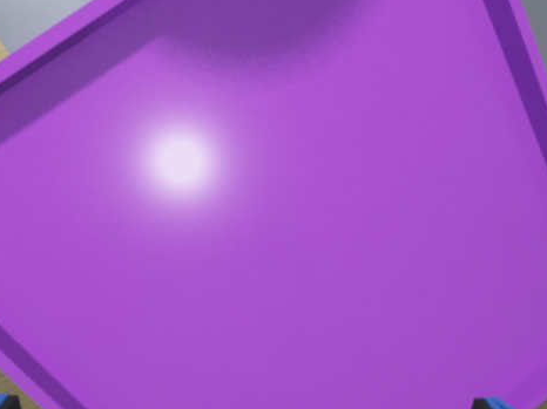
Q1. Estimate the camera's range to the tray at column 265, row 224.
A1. 14.1 cm.

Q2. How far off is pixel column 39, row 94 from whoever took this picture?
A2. 11.6 cm.

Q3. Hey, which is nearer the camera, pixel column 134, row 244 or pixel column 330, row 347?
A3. Pixel column 134, row 244.

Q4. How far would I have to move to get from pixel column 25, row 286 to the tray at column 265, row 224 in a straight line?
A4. 8.1 cm.

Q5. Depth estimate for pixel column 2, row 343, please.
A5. 11.6 cm.

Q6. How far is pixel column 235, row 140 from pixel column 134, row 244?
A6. 4.8 cm.

